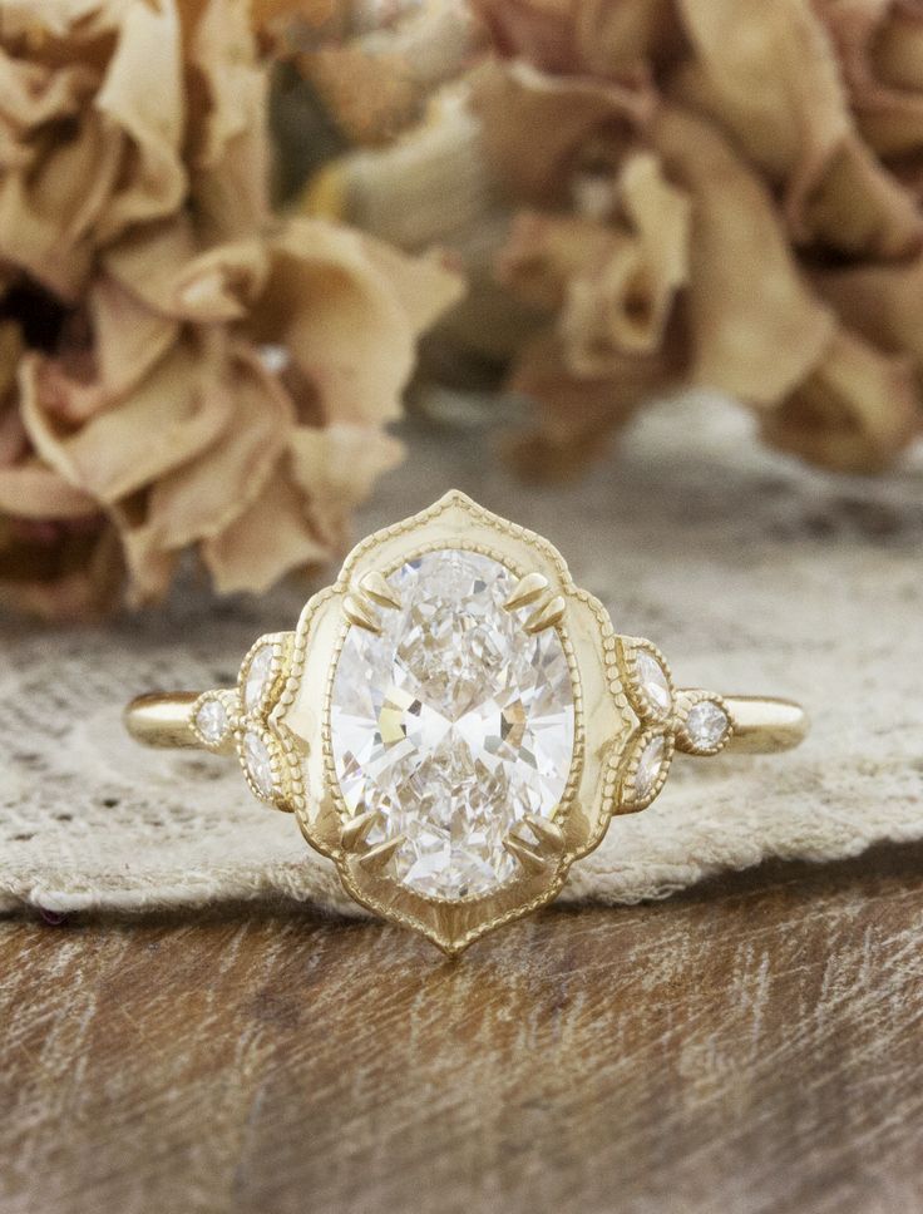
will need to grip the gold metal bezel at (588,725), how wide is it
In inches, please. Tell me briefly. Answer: The gold metal bezel at (588,725) is approximately 0.4 in in width.
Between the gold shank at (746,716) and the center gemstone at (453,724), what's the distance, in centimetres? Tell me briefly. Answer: Going straight from the gold shank at (746,716) to the center gemstone at (453,724) covers 1.0 cm.
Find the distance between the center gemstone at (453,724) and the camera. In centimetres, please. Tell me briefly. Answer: The range from the camera to the center gemstone at (453,724) is 6.2 cm.
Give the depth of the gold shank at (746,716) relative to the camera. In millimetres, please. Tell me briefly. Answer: The camera sees the gold shank at (746,716) at a depth of 67 mm.
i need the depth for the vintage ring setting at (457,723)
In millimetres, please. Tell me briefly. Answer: The distance from the camera to the vintage ring setting at (457,723) is 62 mm.
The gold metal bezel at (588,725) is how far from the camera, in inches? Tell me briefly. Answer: The camera sees the gold metal bezel at (588,725) at a depth of 2.5 in.
